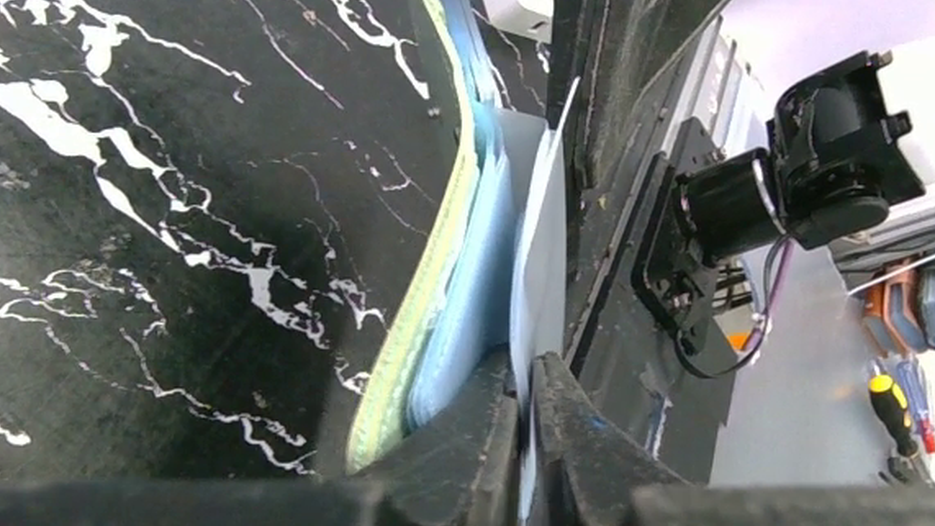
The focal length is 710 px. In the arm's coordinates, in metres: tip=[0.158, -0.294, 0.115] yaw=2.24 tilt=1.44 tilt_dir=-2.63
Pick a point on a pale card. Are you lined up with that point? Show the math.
Pale card: pixel (539, 246)
Spot straight below the gripper: (259, 445)
Offset right in the picture ≈ -0.018 m (as if seen from straight overhead; perspective puts the point's pixel right of the landing spot)
Offset up in the picture ≈ 0.012 m
Picture right, in the arm's axes = (cos(yaw), sin(yaw)) = (cos(2.24), sin(2.24)) = (-0.620, 0.784)
Picture up, in the arm's axes = (-sin(yaw), cos(yaw)) = (-0.784, -0.620)
Move = offset right × picture right + offset up × picture up = -0.018 × (-0.620, 0.784) + 0.012 × (-0.784, -0.620) = (0.002, -0.022) m
Target = tip + move = (0.158, -0.294) + (0.002, -0.022) = (0.160, -0.316) m
Distance to move = √(0.002² + (-0.022)²) = 0.022 m
Lined up (within 0.02 m)? 0.022 ≥ 0.02, so no
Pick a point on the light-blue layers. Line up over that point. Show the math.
Light-blue layers: pixel (464, 287)
Spot straight below the gripper: (259, 445)
Offset right in the picture ≈ -0.034 m (as if seen from straight overhead; perspective puts the point's pixel right of the landing spot)
Offset up in the picture ≈ -0.003 m
Picture right, in the arm's axes = (cos(yaw), sin(yaw)) = (cos(2.24), sin(2.24)) = (-0.620, 0.784)
Picture up, in the arm's axes = (-sin(yaw), cos(yaw)) = (-0.784, -0.620)
Move = offset right × picture right + offset up × picture up = -0.034 × (-0.620, 0.784) + (-0.003) × (-0.784, -0.620) = (0.023, -0.025) m
Target = tip + move = (0.158, -0.294) + (0.023, -0.025) = (0.181, -0.319) m
Distance to move = √(0.023² + (-0.025)²) = 0.034 m
Lined up to begin with (within 0.02 m)? 0.034 ≥ 0.02, so no
